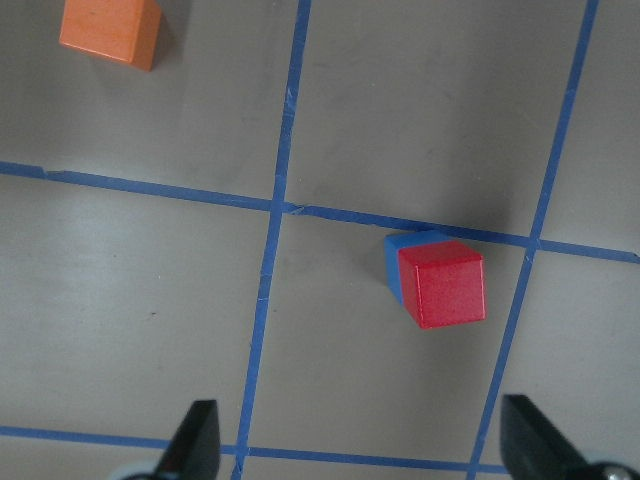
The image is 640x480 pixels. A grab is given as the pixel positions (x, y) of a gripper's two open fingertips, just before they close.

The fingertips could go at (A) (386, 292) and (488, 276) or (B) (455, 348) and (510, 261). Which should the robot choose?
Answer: A

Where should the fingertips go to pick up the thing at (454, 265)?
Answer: [[433, 333], [441, 222]]

